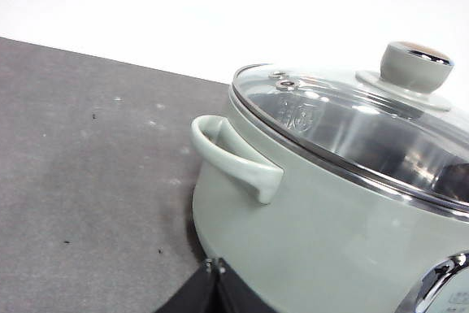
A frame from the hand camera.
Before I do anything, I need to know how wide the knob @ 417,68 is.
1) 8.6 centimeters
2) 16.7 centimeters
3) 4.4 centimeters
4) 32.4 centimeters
3
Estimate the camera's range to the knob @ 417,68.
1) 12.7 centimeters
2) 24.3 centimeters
2
